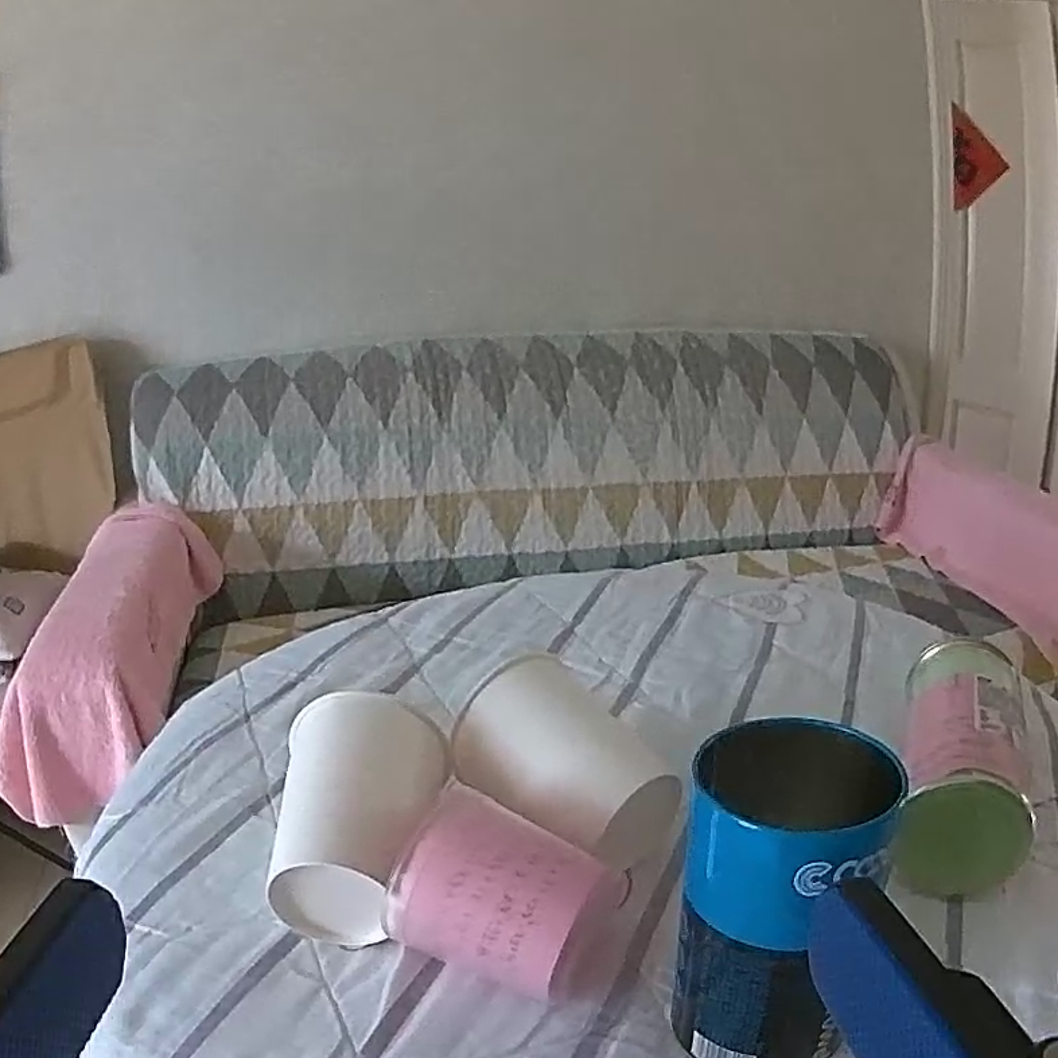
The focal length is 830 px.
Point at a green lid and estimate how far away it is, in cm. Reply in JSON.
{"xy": [961, 831], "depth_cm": 28.2}
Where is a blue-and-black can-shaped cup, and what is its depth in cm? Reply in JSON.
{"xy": [797, 806], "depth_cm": 23.4}
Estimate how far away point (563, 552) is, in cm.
146.1
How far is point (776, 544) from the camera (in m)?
1.526
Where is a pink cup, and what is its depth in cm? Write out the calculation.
Position in the image: (490, 891)
Edges: (464, 967), (539, 828)
Apparent span = √((539 - 464)² + (967 - 828)²) = 158 px
Physical span ≈ 5.4 cm
Distance from the camera = focal length × physical span / apparent span = 830 × 5.4 / 158 = 28.4 cm
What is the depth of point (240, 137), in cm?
127.0
